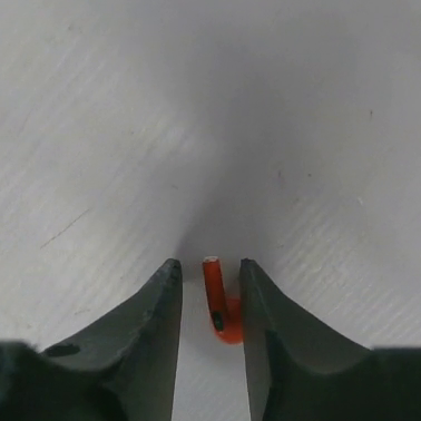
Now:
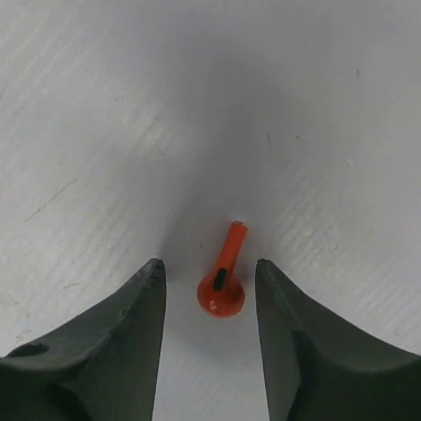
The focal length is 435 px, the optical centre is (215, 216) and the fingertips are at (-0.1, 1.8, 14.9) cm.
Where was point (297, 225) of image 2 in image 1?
[306, 261]
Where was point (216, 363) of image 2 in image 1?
[222, 390]
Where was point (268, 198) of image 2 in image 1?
[278, 234]
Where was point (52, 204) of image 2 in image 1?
[67, 232]
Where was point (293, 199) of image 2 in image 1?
[302, 235]
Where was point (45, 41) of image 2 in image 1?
[66, 77]
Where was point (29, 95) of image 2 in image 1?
[49, 127]
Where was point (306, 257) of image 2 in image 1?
[315, 292]
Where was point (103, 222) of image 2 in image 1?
[115, 251]
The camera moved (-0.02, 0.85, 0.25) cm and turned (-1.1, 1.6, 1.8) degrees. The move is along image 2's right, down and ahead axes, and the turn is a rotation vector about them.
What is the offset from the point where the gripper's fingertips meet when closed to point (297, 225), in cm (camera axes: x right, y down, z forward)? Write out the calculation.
Same point in image 1: (306, 261)
Lens distortion: small
Without the rotation = (306, 261) rotated by (1.1, -1.6, -1.8) degrees = (294, 250)
Parallax in y = 250 - 225 = 25 px
Pixels from centre = 250 - 216 = 34 px
Depth = (focal length × move down - pixels from centre × move ahead) / parallax = (435 × 0.85 - 34 × 0.25) / 25 = (369.75 - 8.5) / 25 = 361.25 / 25 = 14.4 cm
Right of the camera = (x - centre x) × depth / focal length = (297 - 215) × 14.4 / 435 = 2.7 cm
Down from the camera = (y - centre y) × depth / focal length = (225 - 216) × 14.4 / 435 = 0.3 cm
Offset = (right, down, depth) - fingertips = (2.7, 0.3, 14.4) - (-0.1, 1.8, 14.9) = (2.8, -1.5, -0.5) cm
Between the fingers? maybe
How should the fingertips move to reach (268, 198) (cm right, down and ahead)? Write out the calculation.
Same point in image 1: (278, 234)
Lens distortion: small
Without the rotation = (278, 234) rotated by (1.1, -1.6, -1.8) degrees = (266, 224)
Parallax in y = 224 - 198 = 26 px
Pixels from centre = 224 - 216 = 8 px
Depth = (focal length × move down - pixels from centre × move ahead) / parallax = (435 × 0.85 - 8 × 0.25) / 26 = (369.75 - 2) / 26 = 367.75 / 26 = 14.1 cm
Right of the camera = (x - centre x) × depth / focal length = (268 - 215) × 14.1 / 435 = 1.7 cm
Down from the camera = (y - centre y) × depth / focal length = (198 - 216) × 14.1 / 435 = -0.6 cm
Offset = (right, down, depth) - fingertips = (1.7, -0.6, 14.1) - (-0.1, 1.8, 14.9) = (1.8, -2.4, -0.8) cm
Between the fingers? no
